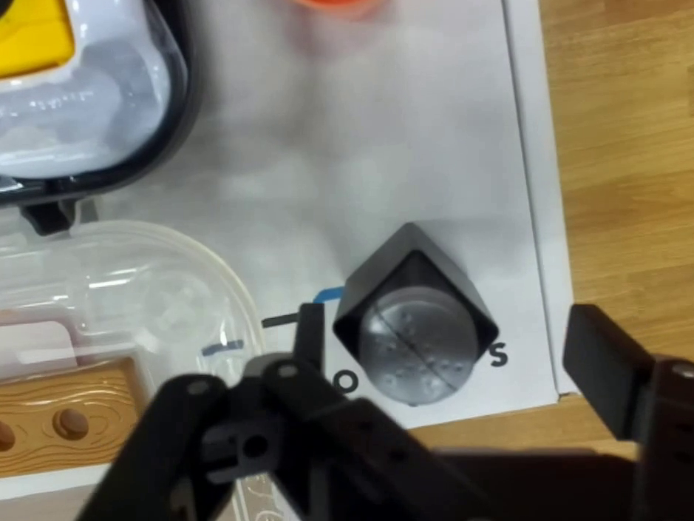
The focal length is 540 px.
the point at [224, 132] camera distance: 7.5 in
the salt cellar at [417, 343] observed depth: 5.5 in
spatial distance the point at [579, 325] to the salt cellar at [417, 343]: 2.0 in
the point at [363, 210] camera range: 7.7 in
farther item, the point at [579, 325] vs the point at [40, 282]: The point at [40, 282]
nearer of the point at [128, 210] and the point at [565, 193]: The point at [128, 210]
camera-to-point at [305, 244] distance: 7.8 in
